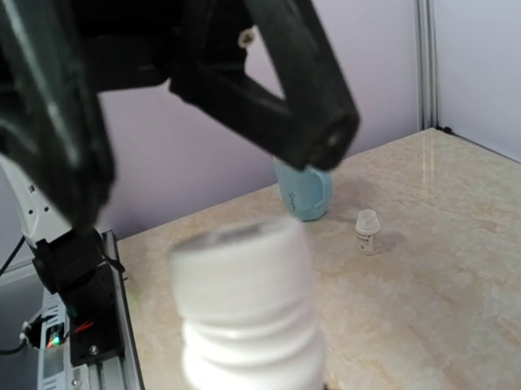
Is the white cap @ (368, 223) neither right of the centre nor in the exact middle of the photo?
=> no
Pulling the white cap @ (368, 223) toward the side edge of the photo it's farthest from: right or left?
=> left
